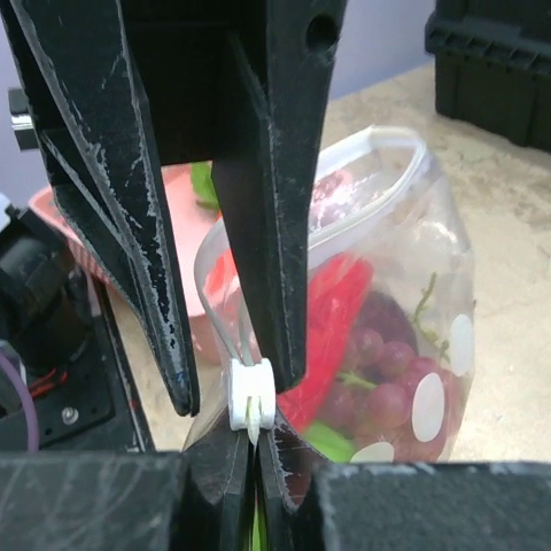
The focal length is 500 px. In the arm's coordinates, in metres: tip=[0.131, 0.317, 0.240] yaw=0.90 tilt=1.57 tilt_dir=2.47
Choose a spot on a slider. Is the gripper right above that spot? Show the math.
Slider: pixel (251, 396)
Where the gripper would land: (252, 404)
Gap right in the picture ~ 0.006 m
Gap up in the picture ~ -0.019 m
Picture right, in the arm's axes = (cos(yaw), sin(yaw)) = (cos(0.90), sin(0.90)) = (0.622, 0.783)
Picture up, in the arm's axes = (-sin(yaw), cos(yaw)) = (-0.783, 0.622)
Move = gap right * picture right + gap up * picture up = 0.006 * (0.622, 0.783) + (-0.019) * (-0.783, 0.622) = (0.019, -0.007) m
Goal = tip + move = (0.131, 0.317) + (0.019, -0.007) = (0.150, 0.310) m
Length of the move = sqrt(0.019**2 + (-0.007)**2) = 0.02025 m
Lined up (within 0.02 m)? 0.02025 >= 0.02, so no
